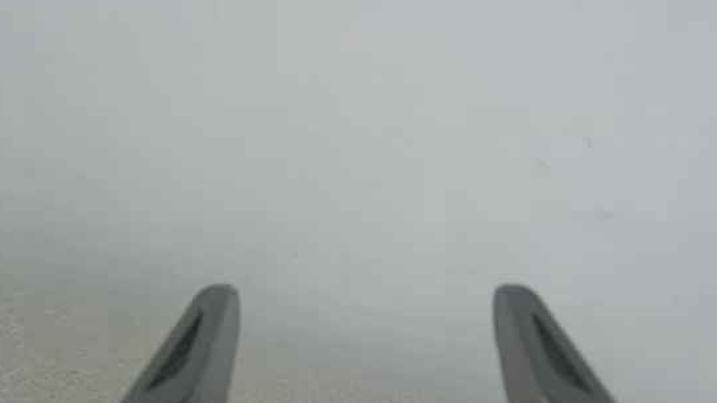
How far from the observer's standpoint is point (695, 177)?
45.8 cm

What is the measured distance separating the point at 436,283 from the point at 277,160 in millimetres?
168

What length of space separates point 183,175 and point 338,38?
18.2 cm

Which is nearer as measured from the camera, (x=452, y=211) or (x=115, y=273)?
(x=452, y=211)

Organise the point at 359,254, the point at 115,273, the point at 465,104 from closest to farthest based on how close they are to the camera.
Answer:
the point at 465,104, the point at 359,254, the point at 115,273

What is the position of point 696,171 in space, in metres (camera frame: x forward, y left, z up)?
(0.456, -0.240, 0.021)

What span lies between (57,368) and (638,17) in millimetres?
417

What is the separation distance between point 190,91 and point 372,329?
256 millimetres

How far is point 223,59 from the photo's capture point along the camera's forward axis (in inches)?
19.95

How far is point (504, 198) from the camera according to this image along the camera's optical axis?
0.50 m

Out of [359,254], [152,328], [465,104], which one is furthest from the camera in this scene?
[359,254]

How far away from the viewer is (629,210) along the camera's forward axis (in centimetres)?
47.7

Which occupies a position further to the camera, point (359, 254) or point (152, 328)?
point (359, 254)

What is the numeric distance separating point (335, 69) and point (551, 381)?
0.43m

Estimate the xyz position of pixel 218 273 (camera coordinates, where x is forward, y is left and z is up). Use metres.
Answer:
(0.583, 0.129, -0.065)

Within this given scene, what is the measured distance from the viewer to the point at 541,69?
455 mm

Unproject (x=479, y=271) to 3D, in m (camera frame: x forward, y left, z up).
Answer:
(0.525, -0.099, -0.058)

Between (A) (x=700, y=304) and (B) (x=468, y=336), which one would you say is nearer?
(A) (x=700, y=304)

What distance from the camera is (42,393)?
322 mm

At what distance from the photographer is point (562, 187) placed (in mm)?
483

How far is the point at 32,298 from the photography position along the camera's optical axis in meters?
0.40

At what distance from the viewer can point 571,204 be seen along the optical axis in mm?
486

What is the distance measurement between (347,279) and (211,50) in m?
0.22
